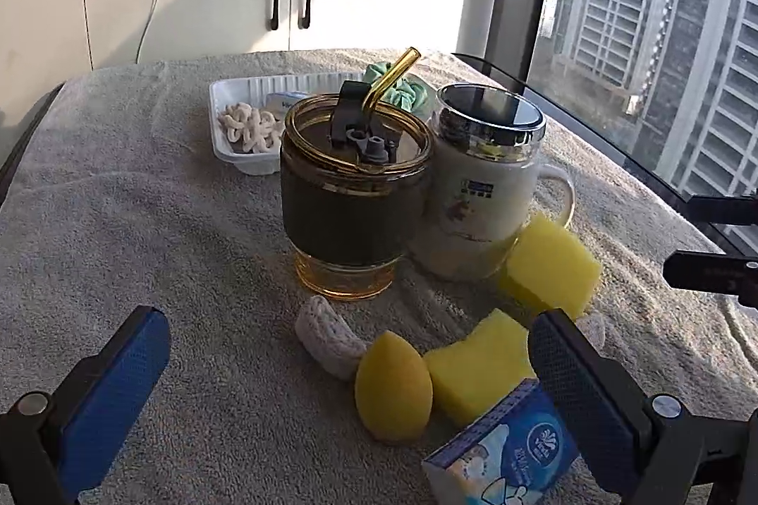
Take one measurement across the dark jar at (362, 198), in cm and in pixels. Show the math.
Physical size ~ 8.1 cm
Edges: (281, 191), (424, 205)
Apparent size = sqrt((424 - 281)**2 + (205 - 191)**2) = 144 px
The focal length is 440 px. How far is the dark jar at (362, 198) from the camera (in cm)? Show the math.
Depth = focal length * physical size / apparent size = 440 * 8.1 / 144 = 24.8 cm
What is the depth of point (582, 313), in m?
0.272
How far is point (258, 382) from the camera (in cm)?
22.2
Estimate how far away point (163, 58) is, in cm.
72.9
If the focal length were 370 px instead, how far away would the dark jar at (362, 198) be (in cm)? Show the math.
Depth = focal length * physical size / apparent size = 370 * 8.1 / 144 = 20.8 cm
